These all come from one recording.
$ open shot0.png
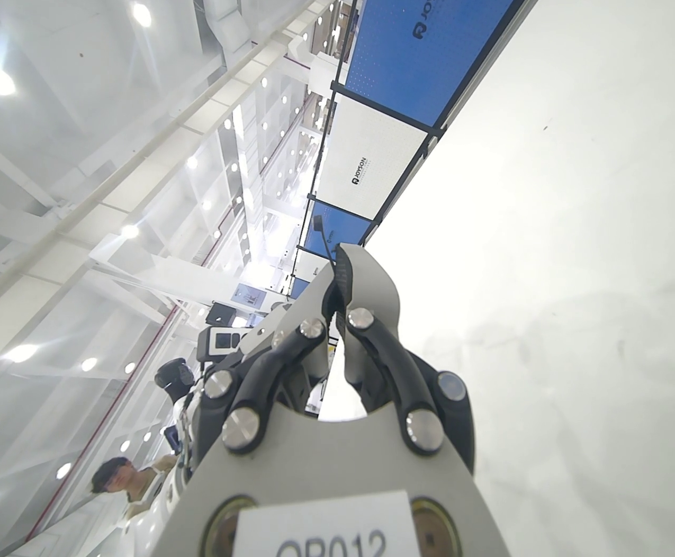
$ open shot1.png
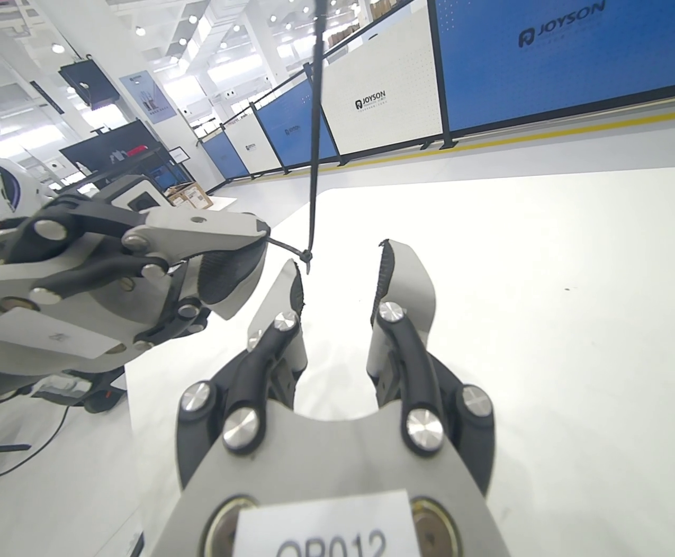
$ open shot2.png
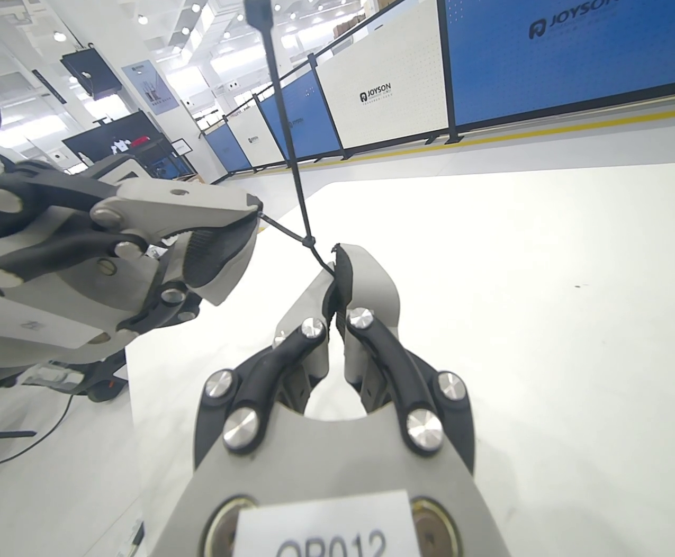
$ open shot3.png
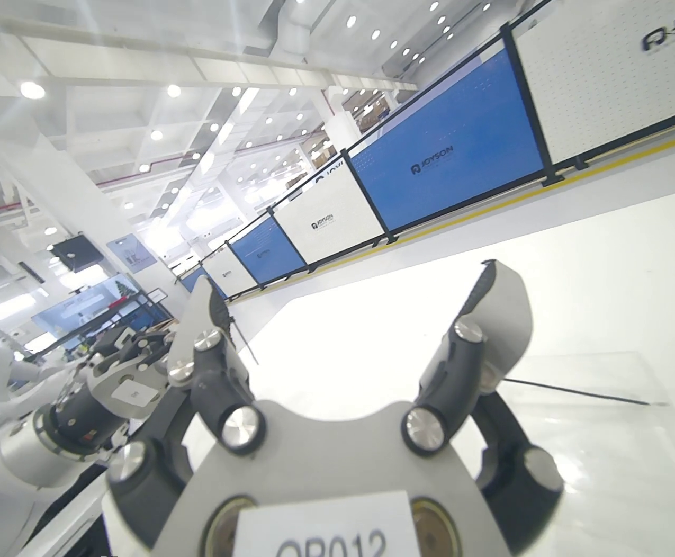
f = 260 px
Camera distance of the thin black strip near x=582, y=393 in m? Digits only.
0.19
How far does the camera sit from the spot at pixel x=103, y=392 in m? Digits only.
0.26
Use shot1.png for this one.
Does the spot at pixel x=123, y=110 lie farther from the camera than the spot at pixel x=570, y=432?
Yes.
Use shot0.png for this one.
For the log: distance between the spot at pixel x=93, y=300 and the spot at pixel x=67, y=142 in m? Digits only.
3.68
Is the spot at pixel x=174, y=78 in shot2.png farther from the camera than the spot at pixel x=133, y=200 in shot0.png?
No.
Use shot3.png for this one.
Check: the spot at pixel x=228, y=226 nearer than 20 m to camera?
Yes.
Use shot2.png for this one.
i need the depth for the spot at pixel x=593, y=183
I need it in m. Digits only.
0.28
